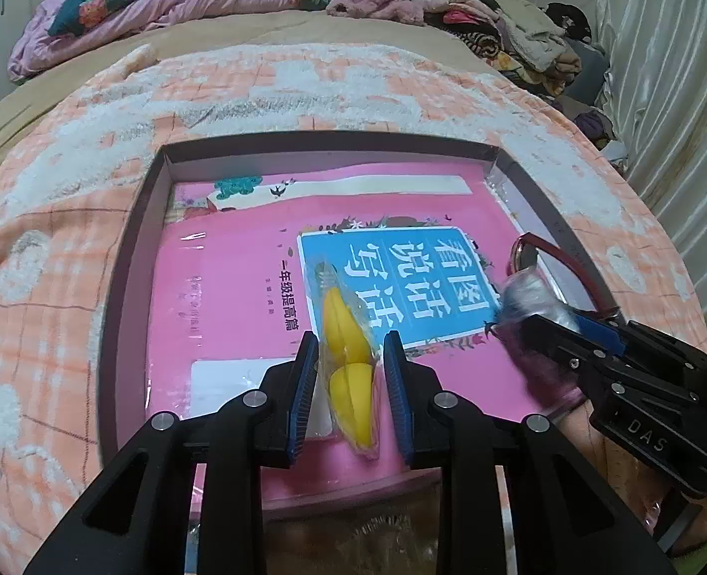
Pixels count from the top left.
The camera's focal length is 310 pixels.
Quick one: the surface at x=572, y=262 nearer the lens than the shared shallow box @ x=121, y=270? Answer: No.
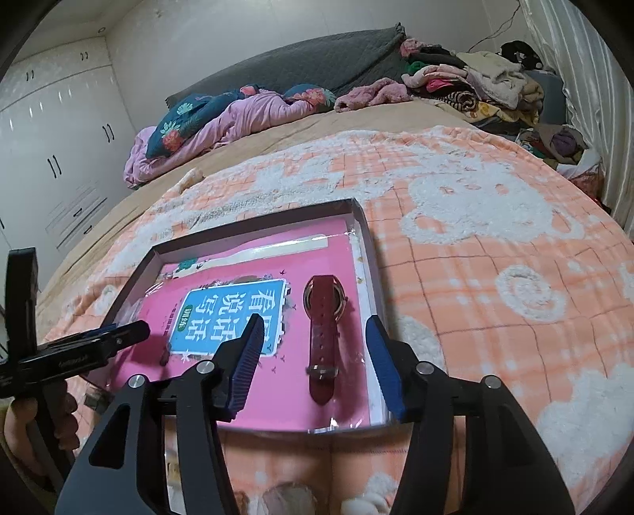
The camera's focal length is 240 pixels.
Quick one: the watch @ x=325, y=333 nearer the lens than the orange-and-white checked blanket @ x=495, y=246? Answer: Yes.
